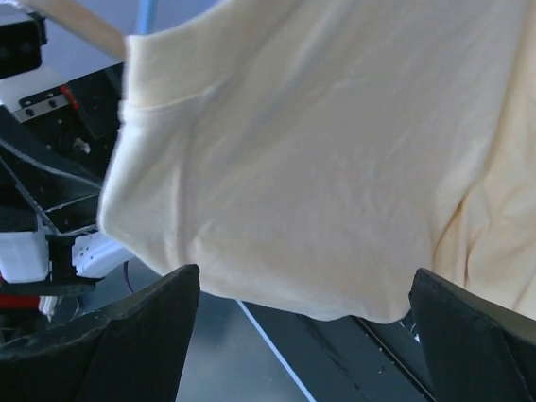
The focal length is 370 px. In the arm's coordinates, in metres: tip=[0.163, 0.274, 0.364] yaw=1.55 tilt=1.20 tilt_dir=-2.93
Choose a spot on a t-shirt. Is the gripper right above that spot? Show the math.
T-shirt: pixel (318, 148)
Where the gripper would land: (456, 309)
Gap right in the picture: about -0.025 m
Gap up in the picture: about 0.090 m
Picture right, in the arm's axes = (cos(yaw), sin(yaw)) = (cos(1.55), sin(1.55)) = (0.021, 1.000)
Picture up, in the arm's axes = (-sin(yaw), cos(yaw)) = (-1.000, 0.021)
Move = gap right * picture right + gap up * picture up = -0.025 * (0.021, 1.000) + 0.090 * (-1.000, 0.021) = (-0.091, -0.023) m
Goal = tip + move = (0.163, 0.274) + (-0.091, -0.023) = (0.072, 0.251) m
Distance to move = sqrt((-0.091)^2 + (-0.023)^2) = 0.094 m
Lined up (within 0.02 m)? 0.094 >= 0.02, so no
